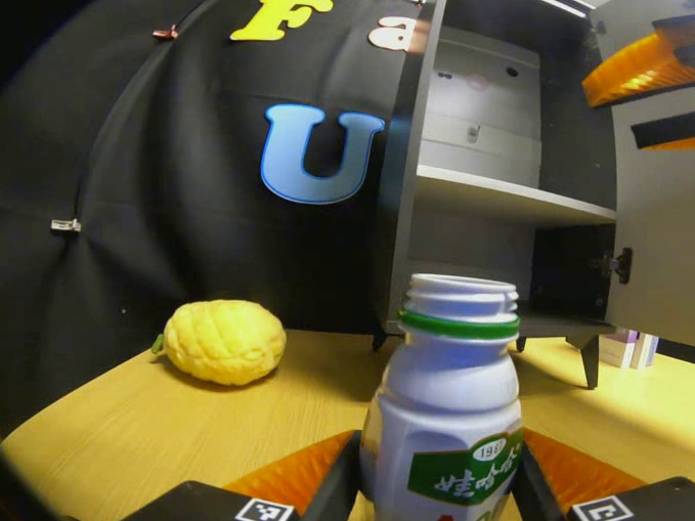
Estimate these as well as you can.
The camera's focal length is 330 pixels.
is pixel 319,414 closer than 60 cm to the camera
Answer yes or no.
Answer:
Yes.
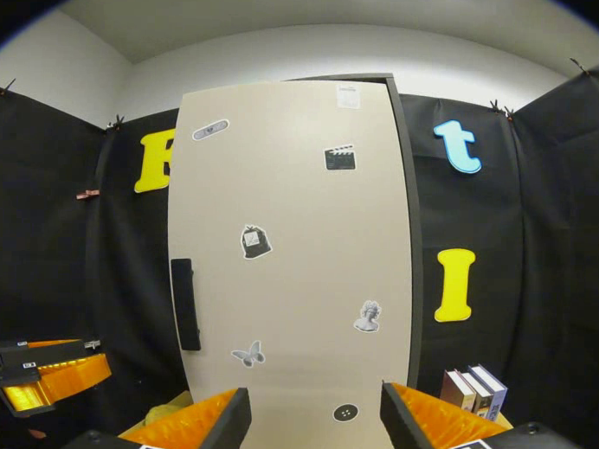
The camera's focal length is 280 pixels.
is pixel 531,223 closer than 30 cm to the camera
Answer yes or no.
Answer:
No.
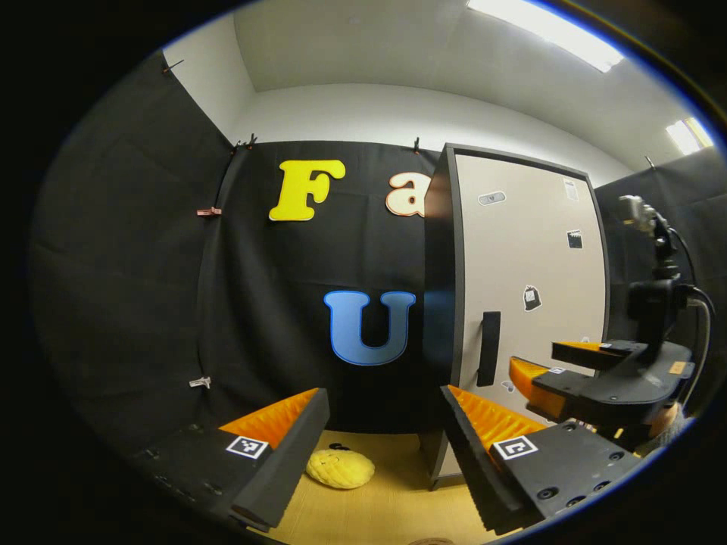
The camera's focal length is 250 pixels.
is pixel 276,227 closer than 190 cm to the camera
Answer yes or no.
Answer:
Yes.
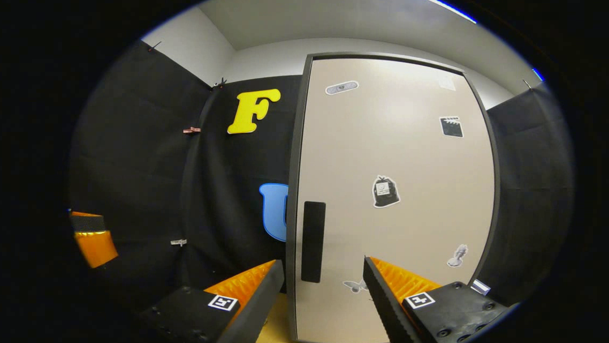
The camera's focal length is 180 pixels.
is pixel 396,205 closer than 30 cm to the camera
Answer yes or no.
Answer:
Yes.
